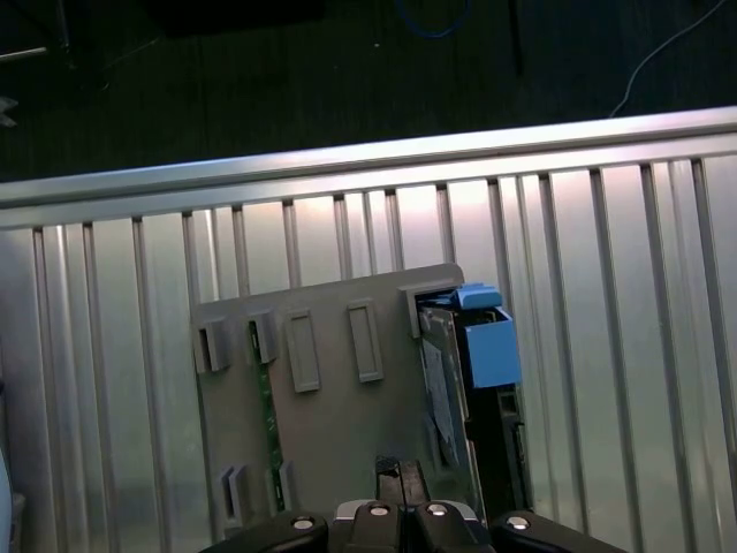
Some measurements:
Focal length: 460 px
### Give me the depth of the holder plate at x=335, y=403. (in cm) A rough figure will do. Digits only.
33

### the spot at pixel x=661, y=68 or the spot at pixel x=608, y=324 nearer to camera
spot at pixel x=608, y=324

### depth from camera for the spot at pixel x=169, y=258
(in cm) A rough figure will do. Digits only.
35

